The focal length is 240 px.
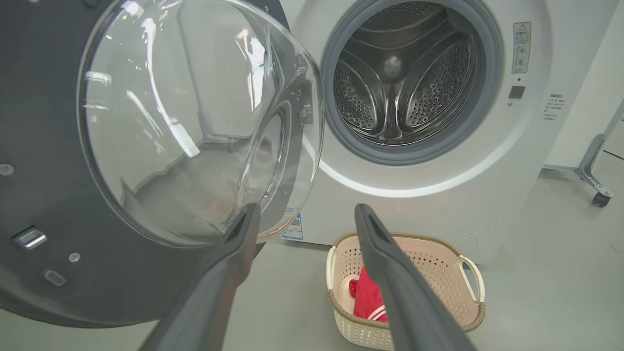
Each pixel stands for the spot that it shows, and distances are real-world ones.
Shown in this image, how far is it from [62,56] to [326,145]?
0.443 meters

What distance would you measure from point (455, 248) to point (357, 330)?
0.882ft

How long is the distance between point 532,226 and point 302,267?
2.457ft

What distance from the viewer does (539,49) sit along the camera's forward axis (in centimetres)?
35.8

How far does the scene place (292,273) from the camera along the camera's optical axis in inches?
24.33

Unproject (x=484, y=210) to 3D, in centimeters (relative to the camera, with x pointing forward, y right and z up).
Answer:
(51.4, 37.7, -8.3)

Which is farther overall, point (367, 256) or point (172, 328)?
point (367, 256)

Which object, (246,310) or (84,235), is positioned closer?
(84,235)

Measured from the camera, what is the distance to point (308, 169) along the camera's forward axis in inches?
13.46

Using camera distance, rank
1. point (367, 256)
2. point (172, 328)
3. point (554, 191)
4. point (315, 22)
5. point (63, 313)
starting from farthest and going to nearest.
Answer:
1. point (554, 191)
2. point (315, 22)
3. point (63, 313)
4. point (367, 256)
5. point (172, 328)

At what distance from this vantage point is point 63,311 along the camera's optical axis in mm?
153

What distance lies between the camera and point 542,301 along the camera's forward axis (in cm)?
53.4

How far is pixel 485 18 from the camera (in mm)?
357

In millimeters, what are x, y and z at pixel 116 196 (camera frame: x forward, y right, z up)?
(178, -149, -19)

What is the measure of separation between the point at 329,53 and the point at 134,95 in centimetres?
35.2

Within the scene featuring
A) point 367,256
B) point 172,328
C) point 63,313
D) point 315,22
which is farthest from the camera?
point 315,22

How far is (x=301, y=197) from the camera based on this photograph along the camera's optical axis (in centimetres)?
33.4

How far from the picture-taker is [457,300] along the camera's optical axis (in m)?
0.470

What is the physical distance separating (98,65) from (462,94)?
1.754ft

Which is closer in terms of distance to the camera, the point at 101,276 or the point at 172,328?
the point at 172,328

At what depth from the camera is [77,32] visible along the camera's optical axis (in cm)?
13.9

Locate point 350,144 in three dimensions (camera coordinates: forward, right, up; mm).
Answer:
(527, 86, 60)
